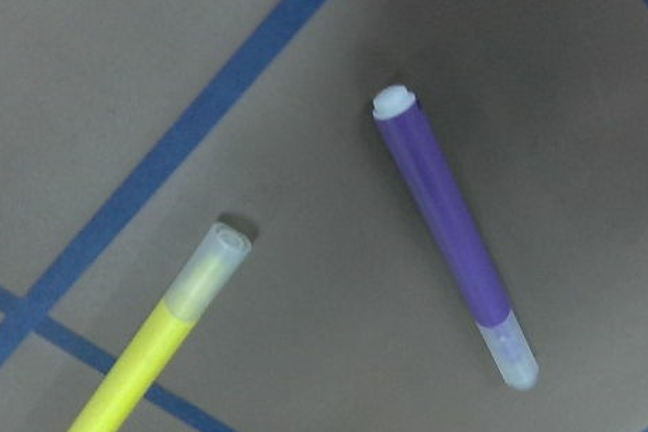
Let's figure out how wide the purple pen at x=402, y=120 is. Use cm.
~1.5 cm
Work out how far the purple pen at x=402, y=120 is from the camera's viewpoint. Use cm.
~21.2 cm
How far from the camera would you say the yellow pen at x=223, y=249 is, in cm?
~22.7 cm
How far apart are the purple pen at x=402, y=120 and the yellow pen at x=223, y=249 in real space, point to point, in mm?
~76 mm
